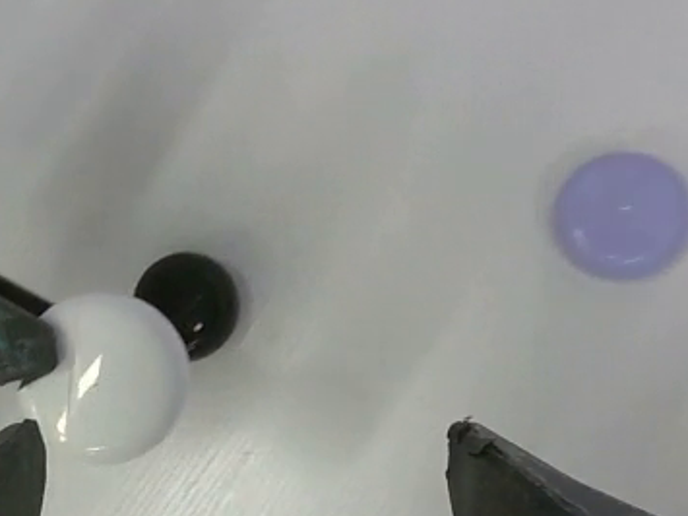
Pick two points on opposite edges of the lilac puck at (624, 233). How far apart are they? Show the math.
Real size ≈ 4.9 cm
Edge pixels: (624, 152), (624, 278)
Size in pixels = 278 - 152 = 126 px
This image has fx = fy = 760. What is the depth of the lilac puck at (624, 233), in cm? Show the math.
Distance = focal length * real size / size in pixels = 760 * 4.9 / 126 = 29.6 cm
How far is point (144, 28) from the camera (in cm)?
37.6
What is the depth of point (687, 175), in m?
0.297
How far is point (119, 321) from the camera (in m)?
0.209
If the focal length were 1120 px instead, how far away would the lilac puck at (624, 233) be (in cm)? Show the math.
Distance = focal length * real size / size in pixels = 1120 * 4.9 / 126 = 43.6 cm
